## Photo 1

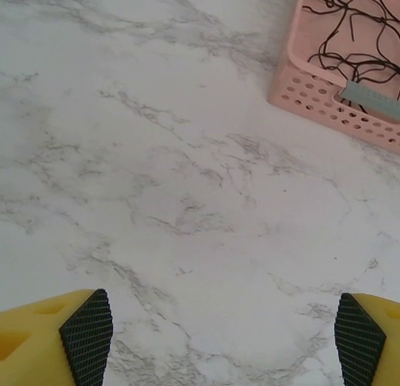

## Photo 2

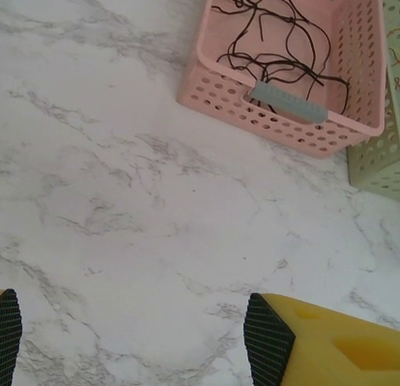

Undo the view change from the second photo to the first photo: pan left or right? Right.
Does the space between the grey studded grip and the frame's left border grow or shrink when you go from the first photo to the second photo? Shrink.
